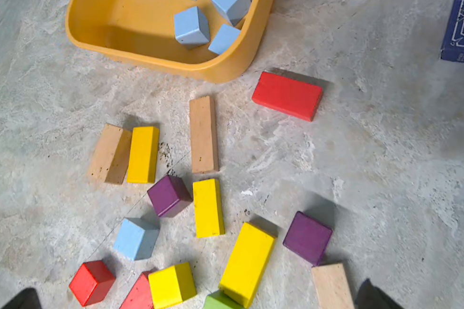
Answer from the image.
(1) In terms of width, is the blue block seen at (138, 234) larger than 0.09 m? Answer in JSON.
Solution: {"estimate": false}
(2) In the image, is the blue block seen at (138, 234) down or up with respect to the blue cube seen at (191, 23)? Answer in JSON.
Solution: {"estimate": "down"}
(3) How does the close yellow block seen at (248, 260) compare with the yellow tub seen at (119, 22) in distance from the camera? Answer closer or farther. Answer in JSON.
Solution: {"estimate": "closer"}
